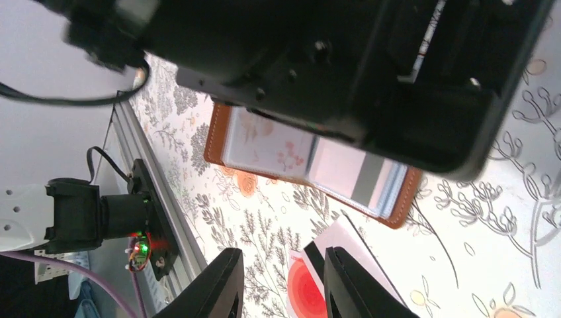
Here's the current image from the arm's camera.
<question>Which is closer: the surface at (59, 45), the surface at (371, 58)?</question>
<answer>The surface at (371, 58)</answer>
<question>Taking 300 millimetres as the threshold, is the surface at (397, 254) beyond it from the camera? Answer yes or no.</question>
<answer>No</answer>
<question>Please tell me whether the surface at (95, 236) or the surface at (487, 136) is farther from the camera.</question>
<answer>The surface at (95, 236)</answer>
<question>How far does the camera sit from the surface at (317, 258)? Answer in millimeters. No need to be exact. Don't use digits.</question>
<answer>Two hundred fifteen millimetres</answer>
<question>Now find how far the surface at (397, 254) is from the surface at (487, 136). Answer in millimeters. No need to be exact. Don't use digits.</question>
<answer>One hundred thirty-two millimetres</answer>
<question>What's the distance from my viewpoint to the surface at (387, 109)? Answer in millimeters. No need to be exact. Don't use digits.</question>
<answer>Seventy-three millimetres</answer>
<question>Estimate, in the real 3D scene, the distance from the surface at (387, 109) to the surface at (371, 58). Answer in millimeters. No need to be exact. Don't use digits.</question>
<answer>Eighteen millimetres</answer>
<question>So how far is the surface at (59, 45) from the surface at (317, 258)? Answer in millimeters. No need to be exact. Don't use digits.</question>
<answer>Five hundred seventy-six millimetres</answer>
